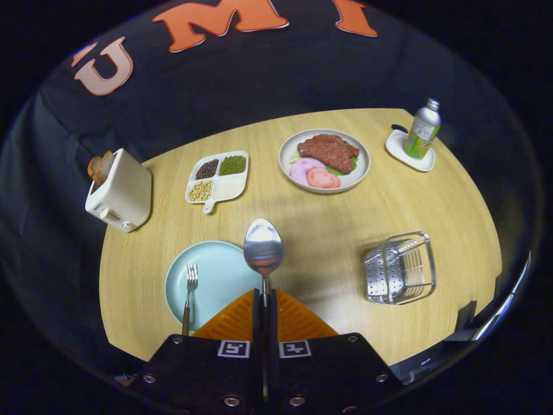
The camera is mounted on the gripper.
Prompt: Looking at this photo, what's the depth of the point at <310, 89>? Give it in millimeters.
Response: around 520 millimeters

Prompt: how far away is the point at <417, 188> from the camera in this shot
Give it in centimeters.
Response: around 32.6 centimeters

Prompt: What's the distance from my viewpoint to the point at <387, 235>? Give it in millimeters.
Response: around 292 millimeters

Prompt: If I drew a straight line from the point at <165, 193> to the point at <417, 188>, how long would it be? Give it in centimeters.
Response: around 63.2 centimeters

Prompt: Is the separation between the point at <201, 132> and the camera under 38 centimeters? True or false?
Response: false

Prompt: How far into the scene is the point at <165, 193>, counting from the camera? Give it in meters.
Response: around 0.463 meters

